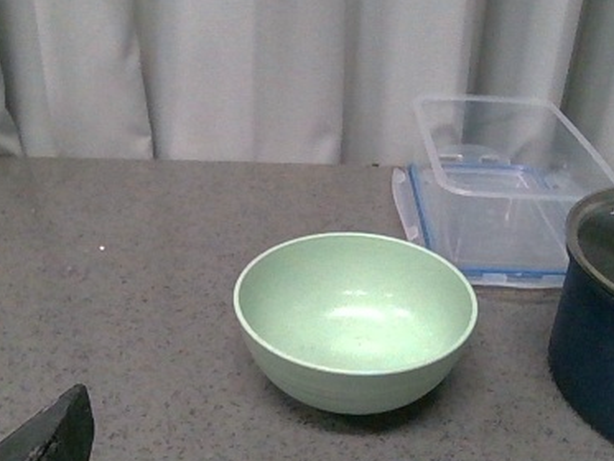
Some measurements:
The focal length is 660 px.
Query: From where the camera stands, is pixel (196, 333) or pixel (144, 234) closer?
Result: pixel (196, 333)
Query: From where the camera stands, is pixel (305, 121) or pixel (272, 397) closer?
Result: pixel (272, 397)
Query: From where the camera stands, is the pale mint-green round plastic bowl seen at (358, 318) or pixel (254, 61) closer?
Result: the pale mint-green round plastic bowl seen at (358, 318)
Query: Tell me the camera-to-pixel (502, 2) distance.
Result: 66.1 cm
